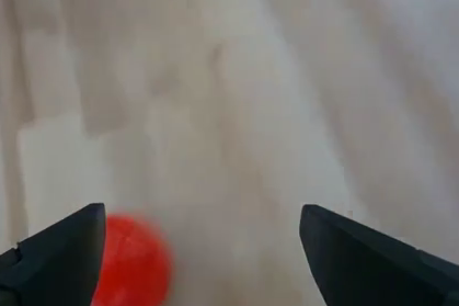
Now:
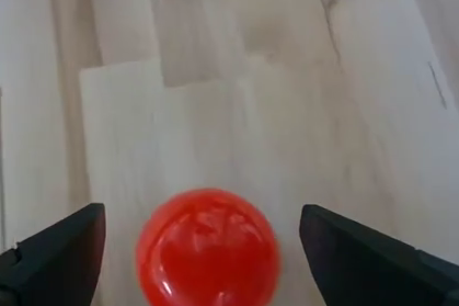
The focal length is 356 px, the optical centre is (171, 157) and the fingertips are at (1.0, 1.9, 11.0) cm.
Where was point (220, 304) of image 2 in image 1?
[116, 305]
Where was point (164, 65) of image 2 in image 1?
[85, 115]
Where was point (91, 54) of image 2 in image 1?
[26, 112]
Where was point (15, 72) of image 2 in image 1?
out of view
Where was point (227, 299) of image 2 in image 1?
[121, 301]
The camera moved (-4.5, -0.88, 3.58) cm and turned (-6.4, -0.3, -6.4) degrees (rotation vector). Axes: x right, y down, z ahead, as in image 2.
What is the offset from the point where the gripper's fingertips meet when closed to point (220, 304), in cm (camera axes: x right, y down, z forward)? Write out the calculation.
Match in image 1: (116, 305)
Lens distortion: small
Corrected for the turn = (116, 305) rotated by (6.4, 0.3, 6.4) degrees = (107, 254)
Disparity in x = 107 - 220 = -113 px
Pixels from centre = 107 - 171 = -64 px
Depth = (focal length * move right - pixels from centre * move ahead) / disparity = (356 * (-4.5) - (-64) * 3.58) / (-113) = (-1602 - (-229.12)) / (-113) = -1372.88 / (-113) = 12.1 cm
Right of the camera = (x - centre x) * depth / focal length = (220 - 171) * 12.1 / 356 = 1.7 cm
Down from the camera = (y - centre y) * depth / focal length = (304 - 157) * 12.1 / 356 = 5.0 cm
Offset = (right, down, depth) - fingertips = (1.7, 5.0, 12.1) - (1.0, 1.9, 11.0) = (0.7, 3.1, 1.1) cm
Between the fingers? no
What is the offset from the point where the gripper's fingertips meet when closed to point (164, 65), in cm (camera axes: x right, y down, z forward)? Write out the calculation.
Match in image 1: (85, 115)
Lens distortion: small
Corrected for the turn = (85, 115) rotated by (6.4, 0.3, 6.4) degrees = (93, 65)
Disparity in x = 93 - 164 = -71 px
Pixels from centre = 93 - 171 = -78 px
Depth = (focal length * move right - pixels from centre * move ahead) / disparity = (356 * (-4.5) - (-78) * 3.58) / (-71) = (-1602 - (-279.24)) / (-71) = -1322.76 / (-71) = 18.6 cm
Right of the camera = (x - centre x) * depth / focal length = (164 - 171) * 18.6 / 356 = -0.4 cm
Down from the camera = (y - centre y) * depth / focal length = (65 - 157) * 18.6 / 356 = -4.8 cm
Offset = (right, down, depth) - fingertips = (-0.4, -4.8, 18.6) - (1.0, 1.9, 11.0) = (-1.4, -6.7, 7.6) cm
Between the fingers? no
